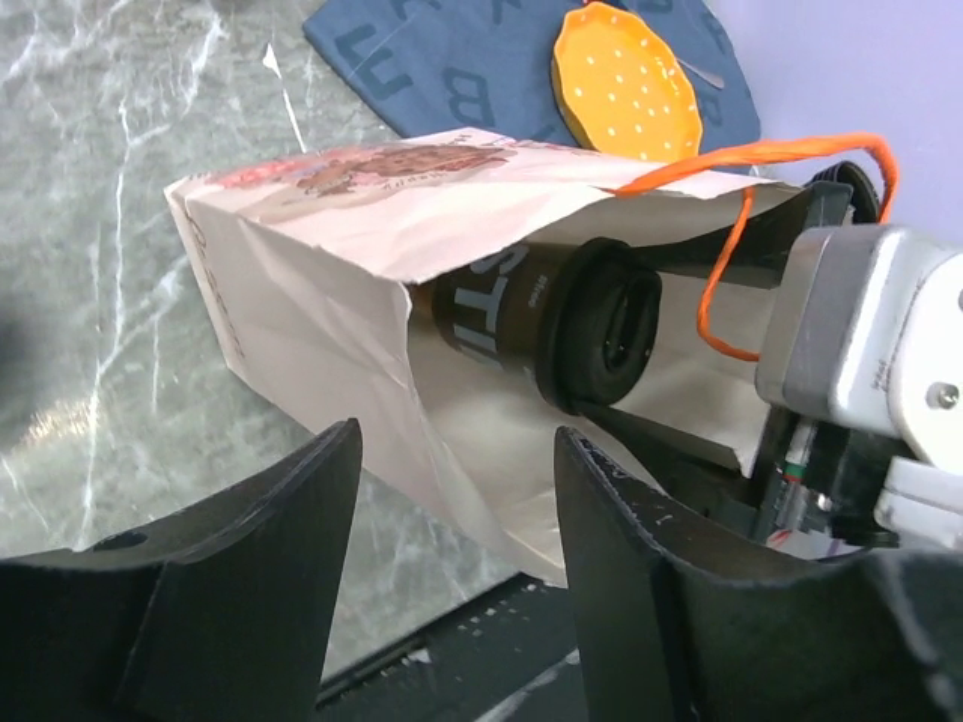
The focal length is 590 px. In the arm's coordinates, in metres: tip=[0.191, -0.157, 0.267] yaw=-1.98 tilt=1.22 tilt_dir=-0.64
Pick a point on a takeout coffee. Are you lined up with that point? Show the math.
Takeout coffee: pixel (557, 322)
Going straight down, the gripper lands at: (257, 488)
Error right in the picture ≈ 0.082 m
Error up in the picture ≈ 0.064 m
Picture right, in the arm's axes = (cos(yaw), sin(yaw)) = (cos(-1.98), sin(-1.98)) = (-0.398, -0.917)
Picture up, in the arm's axes = (-sin(yaw), cos(yaw)) = (0.917, -0.398)
Move = error right × picture right + error up × picture up = 0.082 × (-0.398, -0.917) + 0.064 × (0.917, -0.398) = (0.026, -0.101) m
New position = tip + move = (0.191, -0.157) + (0.026, -0.101) = (0.217, -0.258) m
Distance to move = √(0.026² + (-0.101)²) = 0.104 m
Lined up (within 0.02 m)? 0.104 ≥ 0.02, so no
